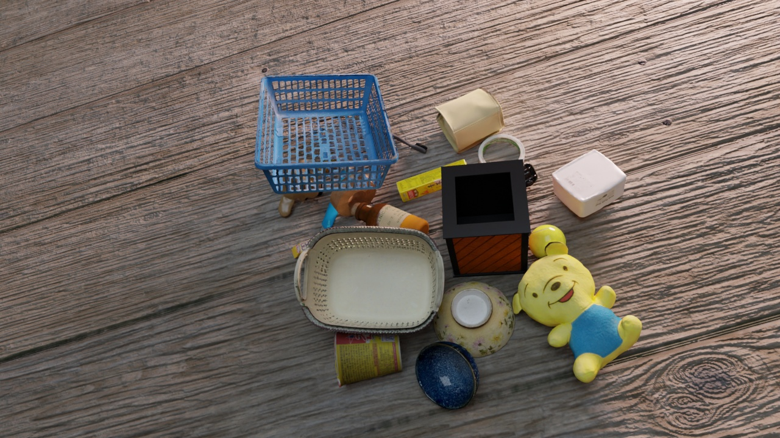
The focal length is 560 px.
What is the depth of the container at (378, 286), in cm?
99.1
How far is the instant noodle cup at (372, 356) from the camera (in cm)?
98.1
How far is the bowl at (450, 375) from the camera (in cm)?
94.3
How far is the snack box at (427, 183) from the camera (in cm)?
114.3
